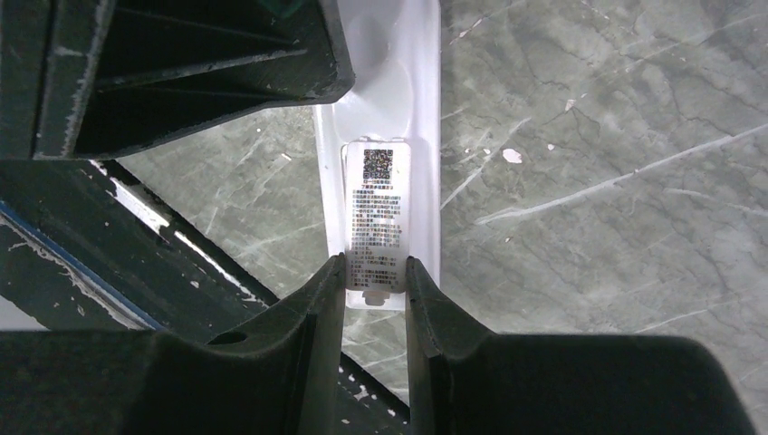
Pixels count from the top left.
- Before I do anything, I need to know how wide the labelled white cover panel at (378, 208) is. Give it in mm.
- Roughly 23mm.
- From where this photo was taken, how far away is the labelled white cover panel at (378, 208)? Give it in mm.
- Approximately 143mm.
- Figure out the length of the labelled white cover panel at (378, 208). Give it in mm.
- My estimate is 55mm.
